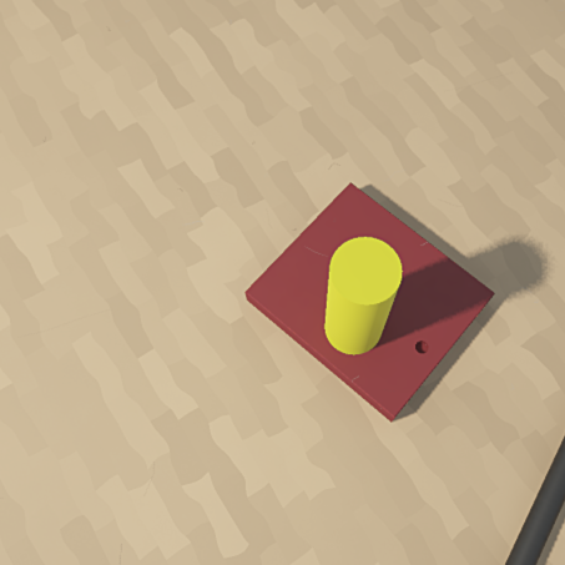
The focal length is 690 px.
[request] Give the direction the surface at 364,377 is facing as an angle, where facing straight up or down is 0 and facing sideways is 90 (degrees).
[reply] 0°
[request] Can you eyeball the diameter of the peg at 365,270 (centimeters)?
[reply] 2cm
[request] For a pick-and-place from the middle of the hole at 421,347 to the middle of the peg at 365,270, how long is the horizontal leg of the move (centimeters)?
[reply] 3cm
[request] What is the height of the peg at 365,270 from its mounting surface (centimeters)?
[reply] 6cm
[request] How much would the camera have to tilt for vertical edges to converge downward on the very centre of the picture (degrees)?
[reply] 20°
